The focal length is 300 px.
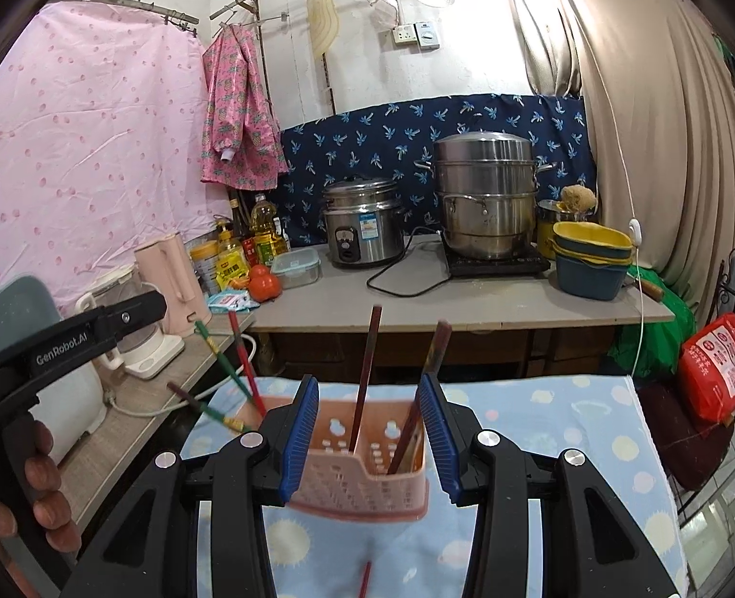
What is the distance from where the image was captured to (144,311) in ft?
0.439

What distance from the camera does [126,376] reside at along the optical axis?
0.491 metres

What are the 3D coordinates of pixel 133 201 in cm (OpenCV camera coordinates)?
(-70.1, -30.1, 65.8)

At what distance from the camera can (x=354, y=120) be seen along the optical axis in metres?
0.944

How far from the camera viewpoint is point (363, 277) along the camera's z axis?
0.853 meters

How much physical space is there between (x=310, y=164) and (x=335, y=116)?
215 mm

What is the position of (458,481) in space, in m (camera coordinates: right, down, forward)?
(0.024, 0.047, 0.064)

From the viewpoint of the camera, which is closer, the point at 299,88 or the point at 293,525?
the point at 293,525

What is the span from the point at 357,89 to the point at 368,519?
1.294 meters

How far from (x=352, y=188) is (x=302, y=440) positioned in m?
0.806

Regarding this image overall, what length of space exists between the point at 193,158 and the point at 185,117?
17.6cm

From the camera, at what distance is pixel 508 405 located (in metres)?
0.387

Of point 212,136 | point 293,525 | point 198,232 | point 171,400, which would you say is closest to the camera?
point 293,525

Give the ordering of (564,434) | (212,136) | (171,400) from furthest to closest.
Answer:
1. (212,136)
2. (171,400)
3. (564,434)

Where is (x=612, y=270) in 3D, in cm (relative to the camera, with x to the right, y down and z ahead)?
(53.5, -6.9, 48.9)

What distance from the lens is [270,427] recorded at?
0.274ft

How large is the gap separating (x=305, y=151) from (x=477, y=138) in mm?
699

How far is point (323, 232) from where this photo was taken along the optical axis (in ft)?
4.057

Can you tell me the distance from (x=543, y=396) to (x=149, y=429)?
0.635m

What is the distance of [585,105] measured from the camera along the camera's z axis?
0.615 m

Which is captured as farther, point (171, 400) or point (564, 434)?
point (171, 400)

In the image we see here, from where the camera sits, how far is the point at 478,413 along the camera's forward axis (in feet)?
1.274

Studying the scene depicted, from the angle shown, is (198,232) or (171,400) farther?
(198,232)
